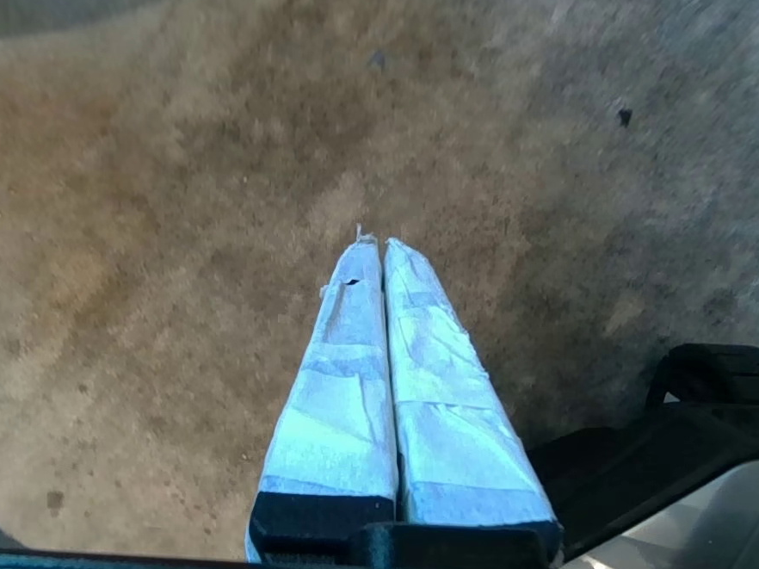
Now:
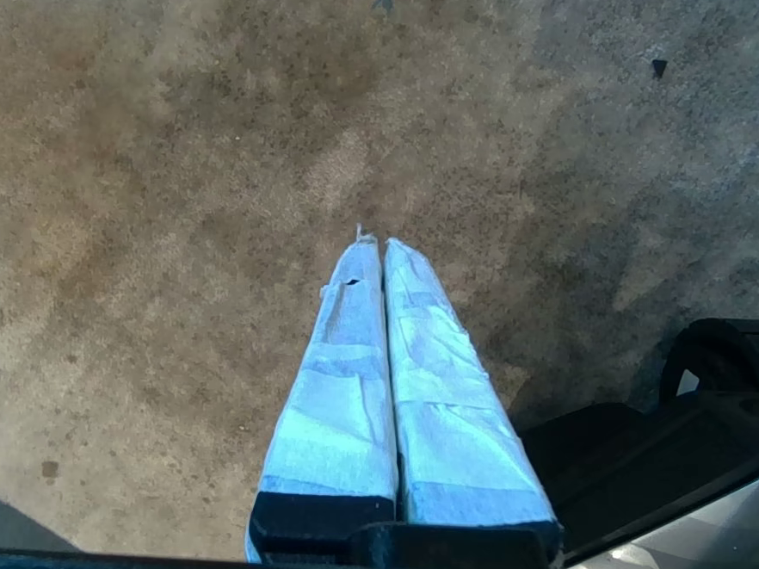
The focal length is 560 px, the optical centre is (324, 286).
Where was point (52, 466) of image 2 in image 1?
[57, 496]
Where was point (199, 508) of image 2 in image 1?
[200, 539]
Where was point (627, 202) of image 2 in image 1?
[604, 238]
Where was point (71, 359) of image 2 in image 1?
[82, 388]
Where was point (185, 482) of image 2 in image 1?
[187, 513]
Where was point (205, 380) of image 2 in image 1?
[210, 409]
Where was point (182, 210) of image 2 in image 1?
[193, 245]
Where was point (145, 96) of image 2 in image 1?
[161, 142]
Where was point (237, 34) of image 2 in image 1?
[247, 87]
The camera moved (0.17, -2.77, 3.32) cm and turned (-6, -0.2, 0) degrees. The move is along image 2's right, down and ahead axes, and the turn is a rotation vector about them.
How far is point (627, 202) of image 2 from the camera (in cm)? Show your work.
Same point in image 1: (604, 238)
Lens distortion: small
Without the rotation = (604, 238) rotated by (6, 0.2, 0) degrees = (611, 178)
Shift in y = 178 − 202 = -24 px
Pixels from centre = 178 − 286 = -108 px
Depth = (focal length × move down − pixels from centre × move ahead) ÷ shift = (560 × (-2.77) − (-108) × 3.32) ÷ (-24) = (-1551.2 − (-358.56)) ÷ (-24) = -1192.64 ÷ (-24) = 49.7 cm
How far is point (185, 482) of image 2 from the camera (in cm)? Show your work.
Same point in image 1: (187, 513)
Lens distortion: small
Without the rotation = (187, 513) rotated by (6, 0.2, 0) degrees = (194, 447)
Shift in y = 447 − 482 = -35 px
Pixels from centre = 447 − 286 = 161 px
Depth = (focal length × move down − pixels from centre × move ahead) ÷ shift = (560 × (-2.77) − 161 × 3.32) ÷ (-35) = (-1551.2 − 534.52) ÷ (-35) = -2085.72 ÷ (-35) = 59.6 cm
